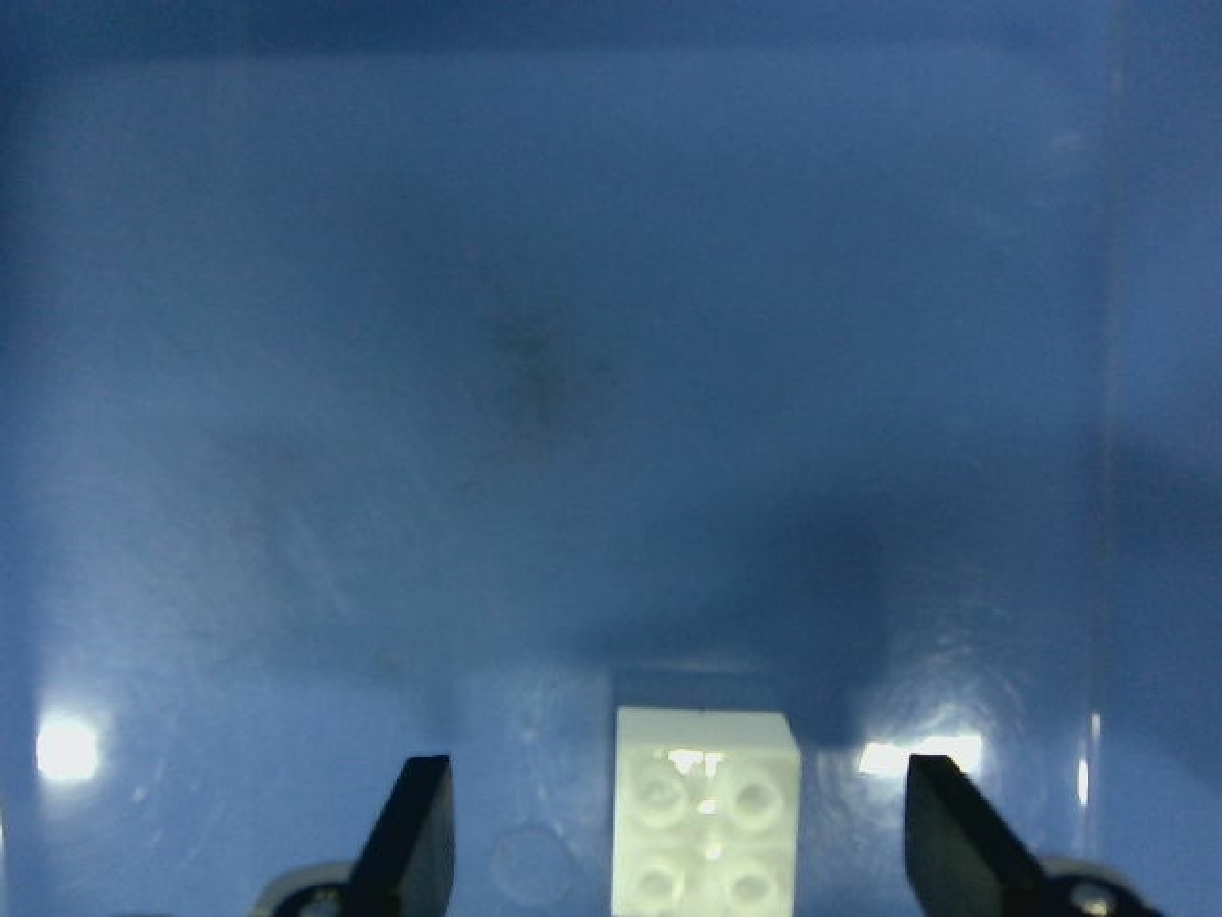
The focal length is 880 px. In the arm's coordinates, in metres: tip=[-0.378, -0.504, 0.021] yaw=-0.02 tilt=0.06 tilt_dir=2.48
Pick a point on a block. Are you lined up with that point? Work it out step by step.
Block: at (707, 778)
Spot straight below the gripper: (683, 767)
Error right in the image ≈ 0.005 m
Error up in the image ≈ -0.002 m
Image right, in the arm's axes = (cos(yaw), sin(yaw)) = (cos(-0.02), sin(-0.02)) = (1.000, -0.020)
Image up, in the arm's axes = (-sin(yaw), cos(yaw)) = (0.020, 1.000)
Move = error right × image right + error up × image up = 0.005 × (1.000, -0.020) + (-0.002) × (0.020, 1.000) = (0.005, -0.002) m
Goal = tip + move = (-0.378, -0.504) + (0.005, -0.002) = (-0.373, -0.506) m
Length of the move = √(0.005² + (-0.002)²) = 0.005 m
Lined up (within 0.02 m)? 0.005 < 0.02, so yes
